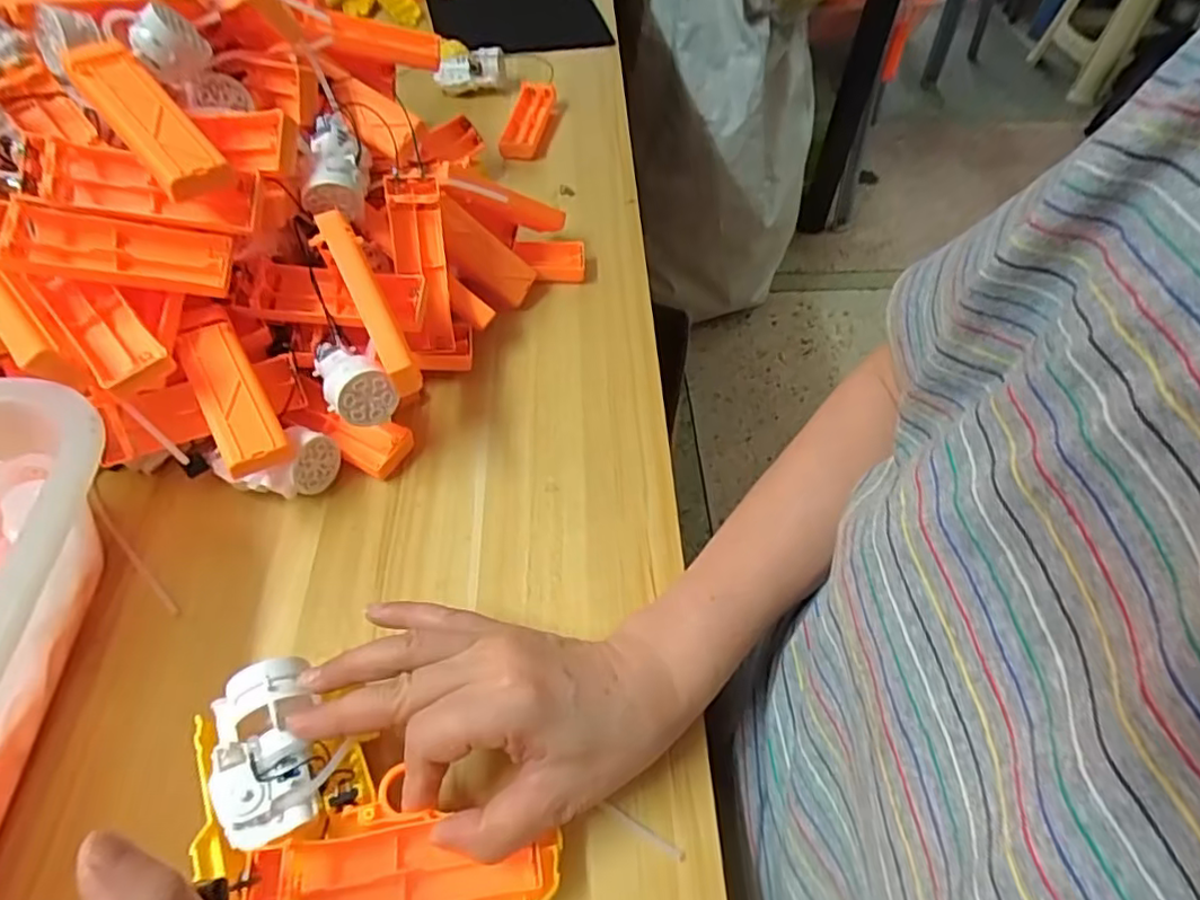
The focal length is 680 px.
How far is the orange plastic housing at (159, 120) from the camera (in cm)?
35.1
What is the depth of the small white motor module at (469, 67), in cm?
68.2
